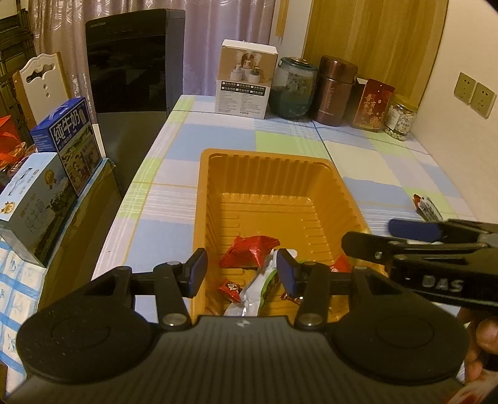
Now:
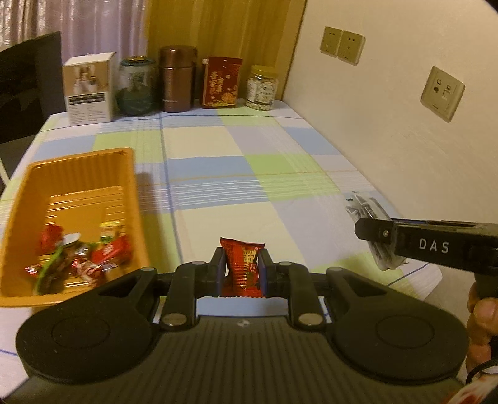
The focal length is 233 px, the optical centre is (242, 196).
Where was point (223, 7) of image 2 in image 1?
[376, 30]
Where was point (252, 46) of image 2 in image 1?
[396, 75]
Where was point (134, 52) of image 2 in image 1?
hidden
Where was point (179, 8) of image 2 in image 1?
[339, 20]
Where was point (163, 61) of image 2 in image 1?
[326, 71]
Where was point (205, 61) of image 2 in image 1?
[362, 81]
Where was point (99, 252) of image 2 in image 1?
hidden
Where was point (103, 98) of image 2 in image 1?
[262, 93]
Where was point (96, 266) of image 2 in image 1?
hidden
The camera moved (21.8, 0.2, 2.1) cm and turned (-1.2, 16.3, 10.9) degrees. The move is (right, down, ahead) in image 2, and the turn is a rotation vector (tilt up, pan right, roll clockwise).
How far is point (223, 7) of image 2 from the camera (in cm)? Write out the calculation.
Match in image 1: (376, 30)
Lens distortion: too large to triangulate
Depth ~ 53.3 cm
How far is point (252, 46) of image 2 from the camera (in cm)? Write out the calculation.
Match in image 1: (396, 75)
Lens distortion: too large to triangulate
Depth ~ 66.0 cm
